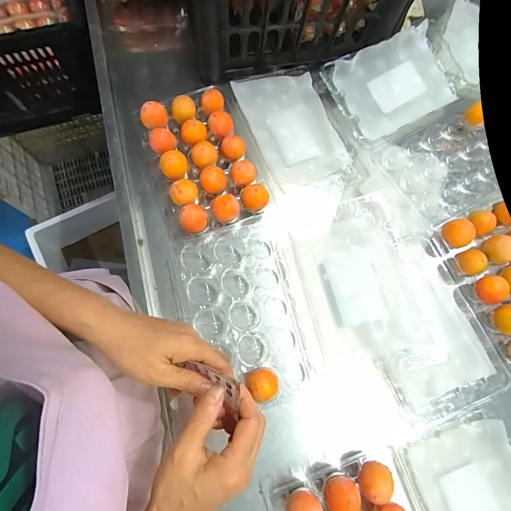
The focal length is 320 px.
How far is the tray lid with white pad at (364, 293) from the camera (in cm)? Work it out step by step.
Edge pixels: (347, 202), (397, 371)
True span ~ 24.4 cm
Span in pixels = sqrt((397 - 347)**2 + (371 - 202)**2) = 176 px
Depth = focal length * true span / span in pixels = 320 * 24.4 / 176 = 44.4 cm
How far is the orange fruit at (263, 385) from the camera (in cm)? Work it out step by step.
Edge pixels: (261, 367), (261, 403)
True span ~ 4.6 cm
Span in pixels = 403 - 367 = 36 px
Depth = focal length * true span / span in pixels = 320 * 4.6 / 36 = 40.9 cm
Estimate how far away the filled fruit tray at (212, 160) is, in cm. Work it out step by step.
Edge pixels: (180, 94), (230, 223)
True span ~ 21.2 cm
Span in pixels = sqrt((230 - 180)**2 + (223 - 94)**2) = 138 px
Depth = focal length * true span / span in pixels = 320 * 21.2 / 138 = 49.2 cm
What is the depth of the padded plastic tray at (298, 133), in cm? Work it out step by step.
Edge pixels: (272, 76), (327, 190)
True span ~ 20.7 cm
Span in pixels = sqrt((327 - 272)**2 + (190 - 76)**2) = 127 px
Depth = focal length * true span / span in pixels = 320 * 20.7 / 127 = 52.2 cm
